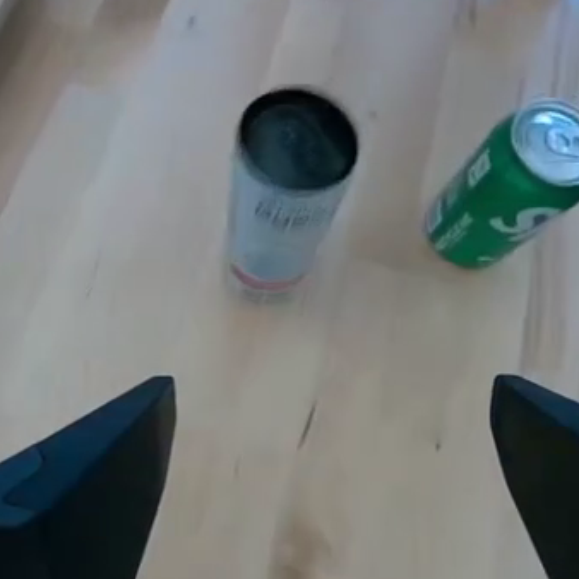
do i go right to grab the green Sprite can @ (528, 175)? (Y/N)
Y
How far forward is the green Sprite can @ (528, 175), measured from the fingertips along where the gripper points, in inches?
roughly 8.2 in
